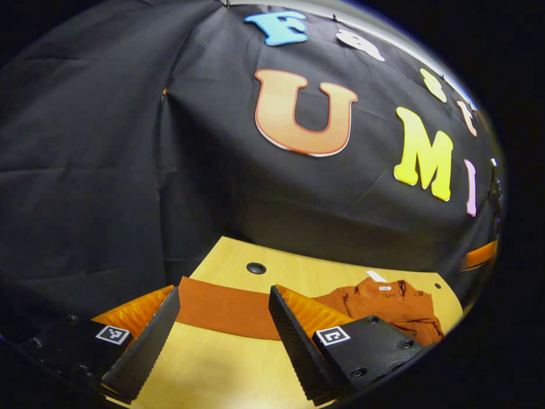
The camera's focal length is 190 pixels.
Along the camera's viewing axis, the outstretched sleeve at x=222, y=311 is twenty-eight centimetres out.
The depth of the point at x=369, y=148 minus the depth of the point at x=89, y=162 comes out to twenty-one centimetres.
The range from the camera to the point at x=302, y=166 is fifty centimetres.
